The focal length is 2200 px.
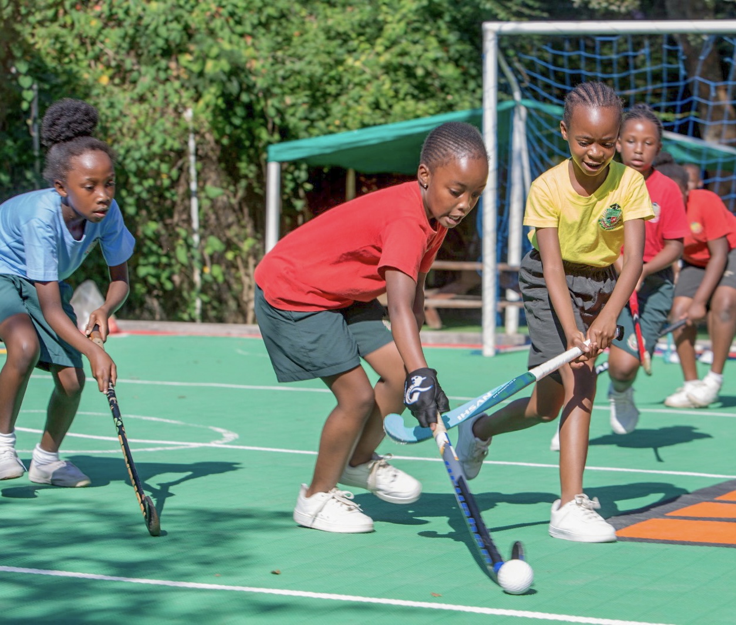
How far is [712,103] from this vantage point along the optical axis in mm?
21726

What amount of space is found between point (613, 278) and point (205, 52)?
18221 millimetres

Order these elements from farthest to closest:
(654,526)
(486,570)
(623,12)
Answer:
1. (623,12)
2. (654,526)
3. (486,570)

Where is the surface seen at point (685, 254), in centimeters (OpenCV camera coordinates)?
(229, -42, 1593)

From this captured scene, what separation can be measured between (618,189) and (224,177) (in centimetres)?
2021

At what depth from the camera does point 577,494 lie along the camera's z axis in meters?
8.44

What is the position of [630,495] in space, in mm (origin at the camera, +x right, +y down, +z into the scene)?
(1203, 837, 10095)

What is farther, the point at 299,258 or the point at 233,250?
the point at 233,250

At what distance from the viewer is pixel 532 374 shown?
7832 mm

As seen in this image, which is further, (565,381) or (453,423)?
(565,381)

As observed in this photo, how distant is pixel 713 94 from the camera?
26.2m

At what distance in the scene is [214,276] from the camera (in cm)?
2821

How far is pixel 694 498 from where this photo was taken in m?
9.86

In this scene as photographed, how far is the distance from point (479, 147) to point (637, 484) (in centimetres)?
326

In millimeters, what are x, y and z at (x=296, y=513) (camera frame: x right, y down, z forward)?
(-285, 797, 8743)

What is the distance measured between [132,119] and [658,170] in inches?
555

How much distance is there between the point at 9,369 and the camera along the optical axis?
393 inches

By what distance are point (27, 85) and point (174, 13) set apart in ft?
6.97

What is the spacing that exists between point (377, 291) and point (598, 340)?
2.89 feet

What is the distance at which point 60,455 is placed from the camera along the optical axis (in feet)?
38.6

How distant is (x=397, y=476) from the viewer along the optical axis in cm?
890

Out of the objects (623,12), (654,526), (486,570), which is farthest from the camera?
(623,12)
